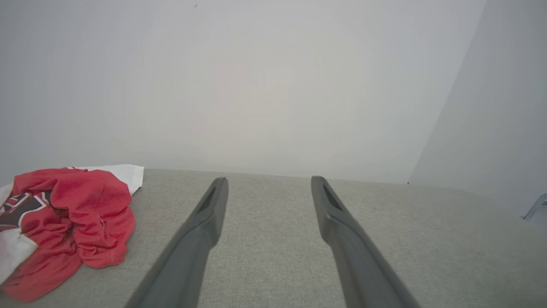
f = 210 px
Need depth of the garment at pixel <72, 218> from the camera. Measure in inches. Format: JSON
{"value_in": 8.7}
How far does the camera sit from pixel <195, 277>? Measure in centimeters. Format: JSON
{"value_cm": 6.6}
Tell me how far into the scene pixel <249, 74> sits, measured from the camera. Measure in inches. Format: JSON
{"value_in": 21.5}
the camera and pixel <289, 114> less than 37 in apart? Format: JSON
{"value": true}
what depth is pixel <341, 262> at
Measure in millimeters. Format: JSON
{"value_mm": 70}
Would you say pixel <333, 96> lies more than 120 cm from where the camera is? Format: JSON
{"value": false}
